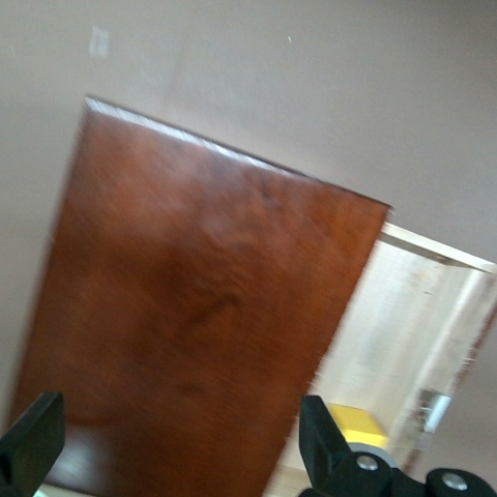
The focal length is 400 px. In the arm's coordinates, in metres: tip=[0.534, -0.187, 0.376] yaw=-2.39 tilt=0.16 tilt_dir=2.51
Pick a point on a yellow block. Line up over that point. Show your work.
Yellow block: pixel (356, 424)
Spot straight below the gripper: (187, 276)
Offset right in the image ≈ 0.178 m
Offset up in the image ≈ -0.194 m
Image right, in the arm's axes = (cos(yaw), sin(yaw)) = (cos(-2.39), sin(-2.39)) = (-0.731, -0.683)
Image up, in the arm's axes = (-sin(yaw), cos(yaw)) = (0.683, -0.731)
Move = offset right × image right + offset up × image up = 0.178 × (-0.731, -0.683) + (-0.194) × (0.683, -0.731) = (-0.263, 0.020) m
Target = tip + move = (0.534, -0.187) + (-0.263, 0.020) = (0.271, -0.167) m
Distance to move = √((-0.263)² + 0.020²) = 0.264 m
Lined up already (within 0.02 m)? 0.264 ≥ 0.02, so no
